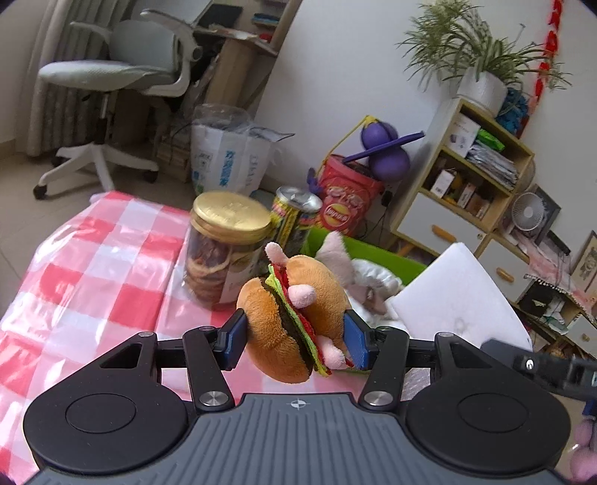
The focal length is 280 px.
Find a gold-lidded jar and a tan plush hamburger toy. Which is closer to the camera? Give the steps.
Gold-lidded jar: pixel (231, 228), depth ≈ 25.3 cm
Tan plush hamburger toy: pixel (295, 309), depth ≈ 13.9 cm
Comparison: 13.9 < 25.3
Closer to the camera: tan plush hamburger toy
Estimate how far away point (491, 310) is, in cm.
15.1
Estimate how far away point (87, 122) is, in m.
1.03
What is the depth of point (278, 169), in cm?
136.6
